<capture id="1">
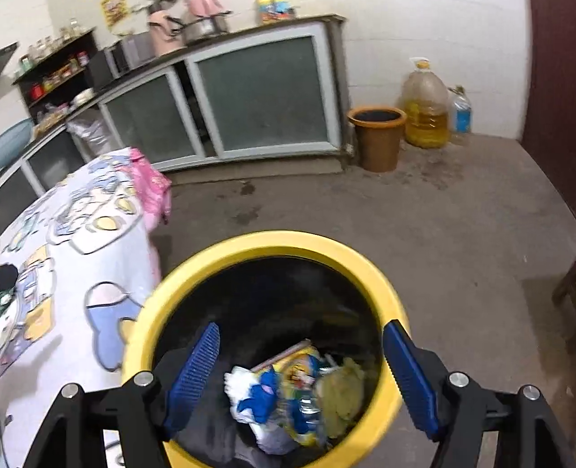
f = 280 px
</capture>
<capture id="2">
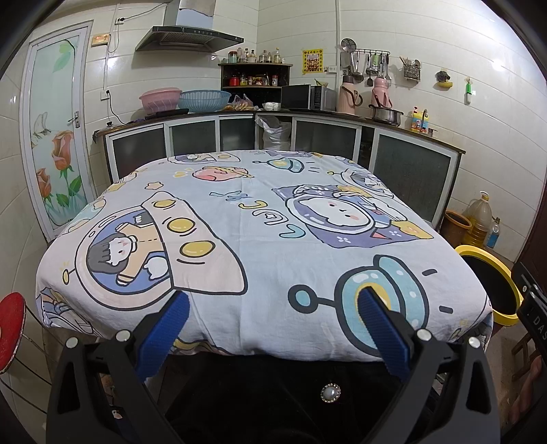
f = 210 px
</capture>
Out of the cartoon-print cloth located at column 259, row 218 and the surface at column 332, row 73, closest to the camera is the cartoon-print cloth located at column 259, row 218.
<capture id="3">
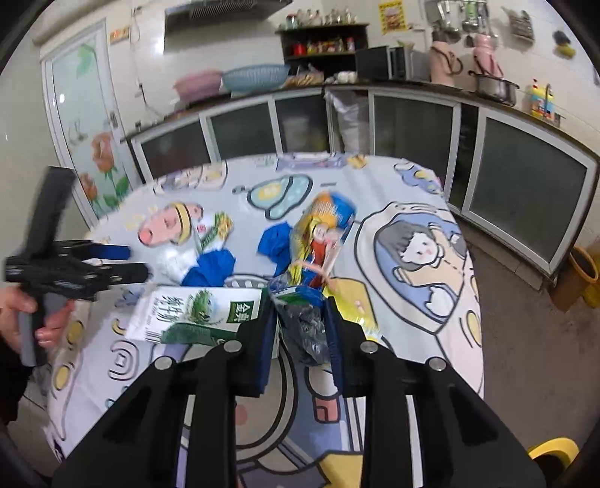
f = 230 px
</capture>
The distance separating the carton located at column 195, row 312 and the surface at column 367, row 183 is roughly 372 millimeters.
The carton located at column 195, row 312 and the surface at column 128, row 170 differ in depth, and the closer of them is the carton located at column 195, row 312.
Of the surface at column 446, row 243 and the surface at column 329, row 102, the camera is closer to the surface at column 446, row 243.
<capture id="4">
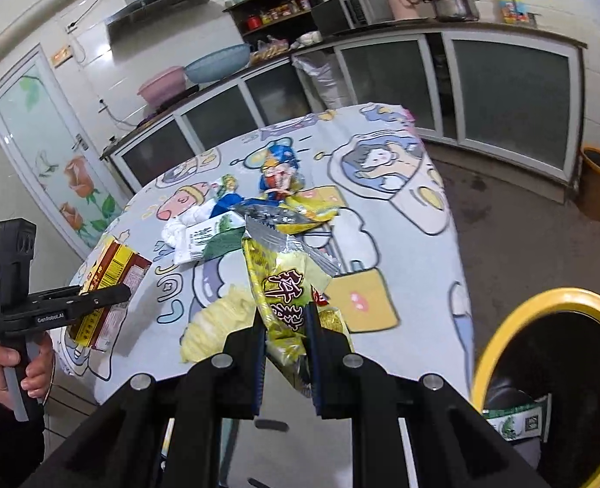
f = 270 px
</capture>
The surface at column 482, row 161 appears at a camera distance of 1046 millimeters.
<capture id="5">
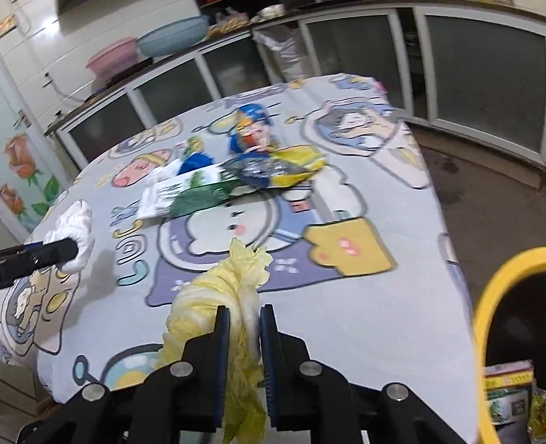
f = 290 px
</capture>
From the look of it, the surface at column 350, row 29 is 1170 millimeters from the camera.
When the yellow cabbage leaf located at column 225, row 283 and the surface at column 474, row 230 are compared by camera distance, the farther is the surface at column 474, row 230.
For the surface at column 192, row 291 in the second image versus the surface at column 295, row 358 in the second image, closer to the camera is the surface at column 295, row 358 in the second image.
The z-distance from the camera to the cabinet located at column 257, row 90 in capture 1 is 1078 millimeters.
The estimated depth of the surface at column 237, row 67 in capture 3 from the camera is 1516 millimeters.
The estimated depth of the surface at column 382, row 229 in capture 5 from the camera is 261 millimeters.
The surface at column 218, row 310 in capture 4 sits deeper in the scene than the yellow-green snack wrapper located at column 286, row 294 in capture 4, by 148 millimeters.
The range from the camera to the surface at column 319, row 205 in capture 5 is 313 millimeters.
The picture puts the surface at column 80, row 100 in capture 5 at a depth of 1593 millimeters.
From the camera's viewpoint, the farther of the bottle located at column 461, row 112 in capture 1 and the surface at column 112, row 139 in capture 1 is the surface at column 112, row 139 in capture 1.
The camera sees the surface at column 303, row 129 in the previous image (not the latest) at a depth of 646 millimeters.
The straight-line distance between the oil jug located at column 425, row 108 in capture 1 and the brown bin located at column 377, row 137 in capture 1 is 436 millimeters.
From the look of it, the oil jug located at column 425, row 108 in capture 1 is 1233 millimeters from the camera.
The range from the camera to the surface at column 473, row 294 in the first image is 686 millimeters.
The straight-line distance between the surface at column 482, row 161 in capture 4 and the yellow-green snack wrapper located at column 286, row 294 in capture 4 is 1376 millimeters.
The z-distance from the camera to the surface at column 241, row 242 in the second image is 283 millimeters.
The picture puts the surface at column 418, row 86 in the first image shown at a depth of 1196 millimeters.
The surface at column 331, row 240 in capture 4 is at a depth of 326 millimeters.
